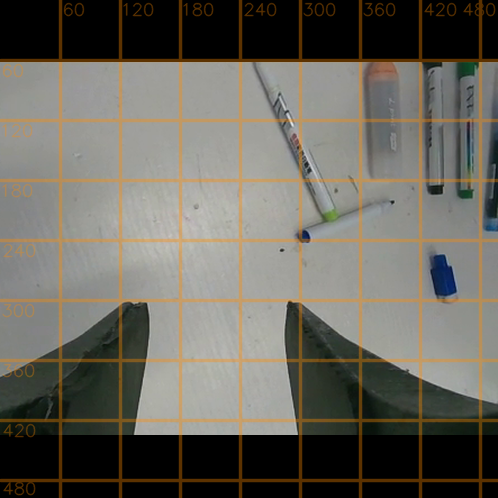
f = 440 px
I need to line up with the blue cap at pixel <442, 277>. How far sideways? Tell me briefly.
Should be 18cm to the right.
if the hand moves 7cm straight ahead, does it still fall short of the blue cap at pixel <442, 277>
Yes.
